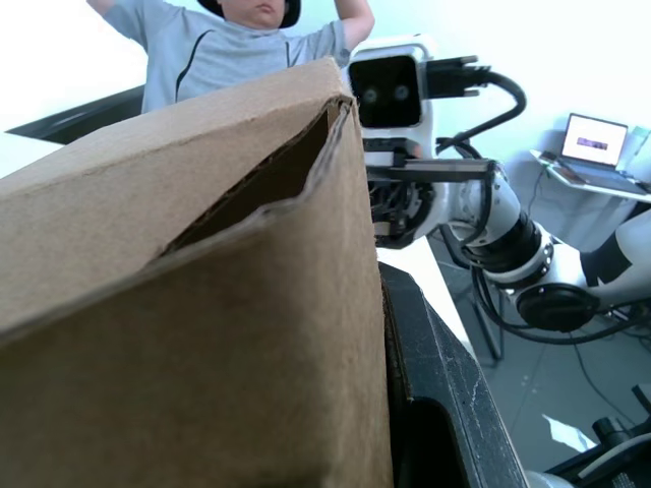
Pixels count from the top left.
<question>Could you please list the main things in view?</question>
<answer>Cardboard box, robot arm, person, laptop, cables</answer>
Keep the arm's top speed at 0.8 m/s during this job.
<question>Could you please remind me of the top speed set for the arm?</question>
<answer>0.8 m/s</answer>
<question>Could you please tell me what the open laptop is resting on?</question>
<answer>The laptop is on a small white table or shelf by the wall.</answer>
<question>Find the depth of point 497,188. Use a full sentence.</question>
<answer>From the viewpoint of this photo, point 497,188 is 0.314 meters away.</answer>
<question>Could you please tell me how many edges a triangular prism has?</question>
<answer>Nine edges</answer>
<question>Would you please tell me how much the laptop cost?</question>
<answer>Sorry, the photo can't show that.</answer>
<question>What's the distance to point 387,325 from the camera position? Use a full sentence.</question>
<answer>In this image, the depth of point 387,325 is roughly 0.069 meters.</answer>
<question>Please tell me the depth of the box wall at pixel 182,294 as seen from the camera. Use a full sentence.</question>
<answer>The camera is separated from the box wall at pixel 182,294 by 0.047 meters.</answer>
